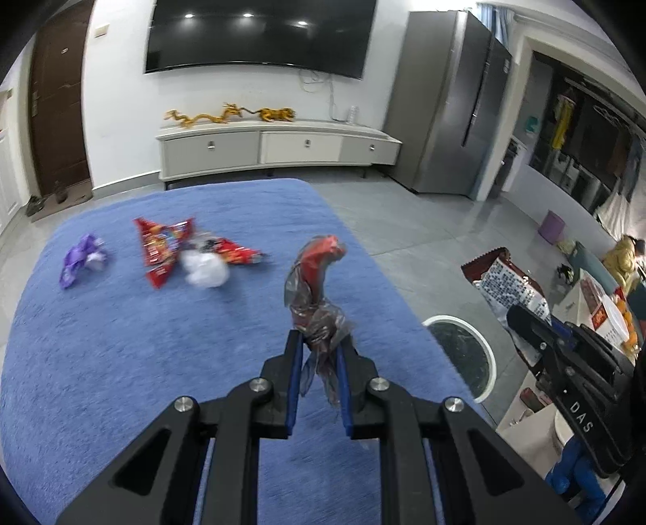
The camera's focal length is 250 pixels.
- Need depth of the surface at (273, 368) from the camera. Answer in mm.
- Roughly 88 mm from the viewpoint.
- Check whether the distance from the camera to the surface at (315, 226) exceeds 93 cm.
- No
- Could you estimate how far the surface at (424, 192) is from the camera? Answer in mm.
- About 1986 mm.
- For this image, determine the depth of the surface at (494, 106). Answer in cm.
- I'd say 150.3 cm.
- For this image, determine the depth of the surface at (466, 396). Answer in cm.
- Its depth is about 20.9 cm.
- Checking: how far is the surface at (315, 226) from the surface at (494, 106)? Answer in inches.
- Around 98.2 in, point to point.
